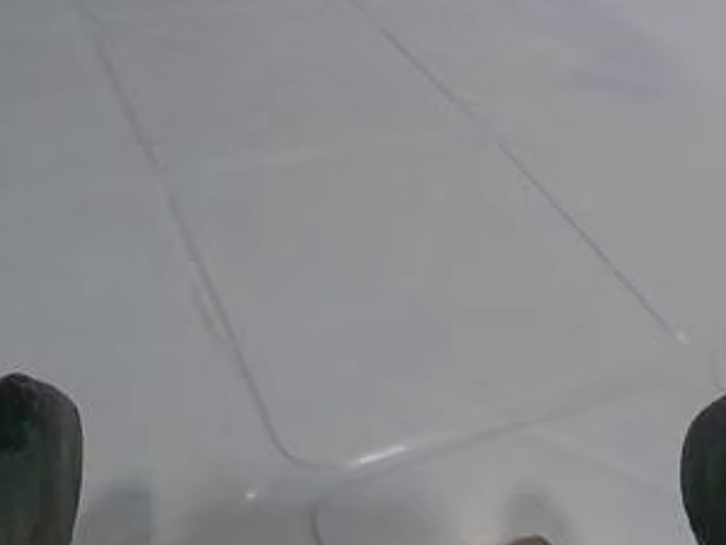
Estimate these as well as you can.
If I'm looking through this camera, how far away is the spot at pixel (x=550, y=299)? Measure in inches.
Somewhere near 10.3in.
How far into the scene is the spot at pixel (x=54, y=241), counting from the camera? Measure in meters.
Somewhere near 0.248m.
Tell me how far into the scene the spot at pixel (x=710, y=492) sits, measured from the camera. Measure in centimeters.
Roughly 10.3cm.
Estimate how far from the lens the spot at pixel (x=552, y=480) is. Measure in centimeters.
The spot at pixel (x=552, y=480) sits about 20.6cm away.
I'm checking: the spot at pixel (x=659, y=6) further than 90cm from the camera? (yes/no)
No
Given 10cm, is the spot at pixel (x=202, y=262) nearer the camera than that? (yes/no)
No
